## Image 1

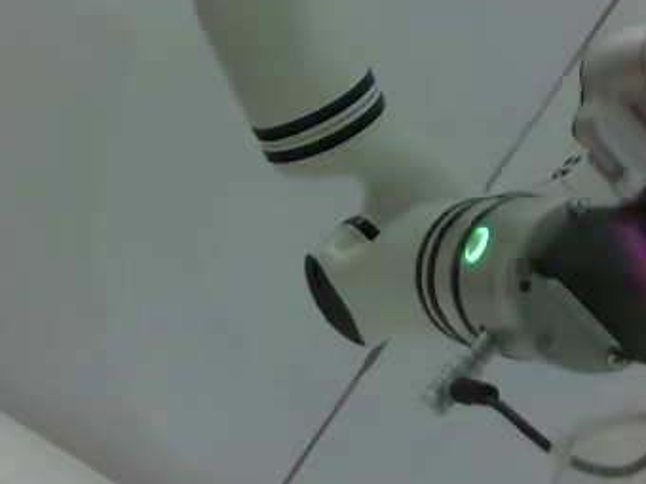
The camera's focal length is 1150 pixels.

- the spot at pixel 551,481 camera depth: 76.0 cm
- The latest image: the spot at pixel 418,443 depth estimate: 76.7 cm
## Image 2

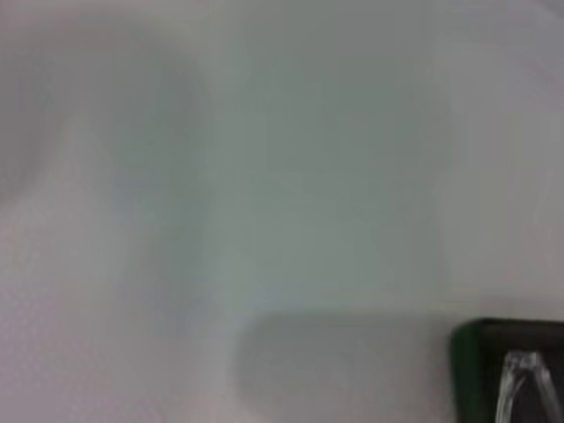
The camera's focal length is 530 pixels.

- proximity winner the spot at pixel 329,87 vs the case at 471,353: The case at 471,353
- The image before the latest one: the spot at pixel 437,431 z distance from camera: 76.6 cm
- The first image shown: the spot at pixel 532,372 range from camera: 76.0 cm
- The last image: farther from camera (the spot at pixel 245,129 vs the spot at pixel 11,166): The spot at pixel 245,129
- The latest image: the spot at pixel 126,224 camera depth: 19.1 cm
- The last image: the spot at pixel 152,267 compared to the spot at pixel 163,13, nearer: The spot at pixel 152,267
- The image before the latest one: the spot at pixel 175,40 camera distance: 72.0 cm
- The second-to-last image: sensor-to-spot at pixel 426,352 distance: 75.7 cm
